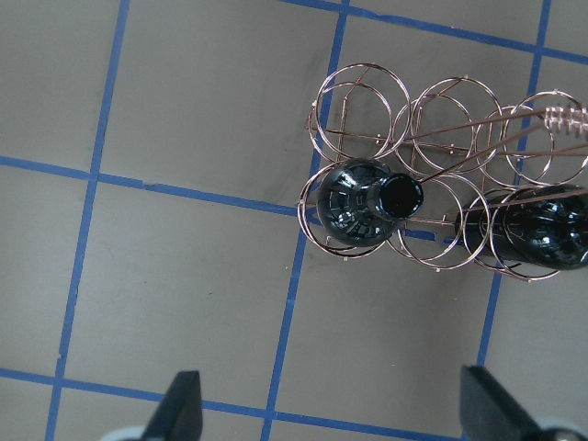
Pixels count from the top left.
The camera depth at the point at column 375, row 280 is 49.6 centimeters.
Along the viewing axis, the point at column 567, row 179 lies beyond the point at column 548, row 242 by 14.1 centimeters.
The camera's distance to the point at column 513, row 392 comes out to 50.8 centimeters.
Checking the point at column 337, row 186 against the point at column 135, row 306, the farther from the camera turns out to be the point at column 135, row 306.
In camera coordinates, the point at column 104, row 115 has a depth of 47.6 centimeters.
